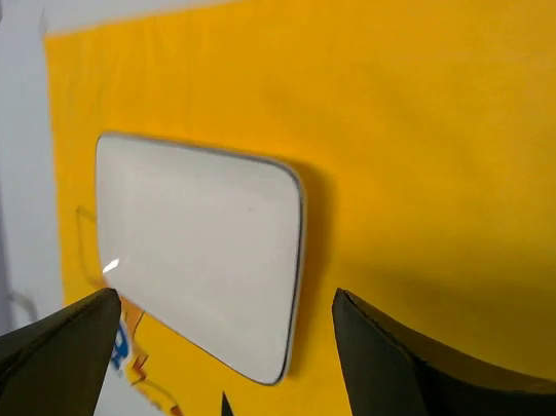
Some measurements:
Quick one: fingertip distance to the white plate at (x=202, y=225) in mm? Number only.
175
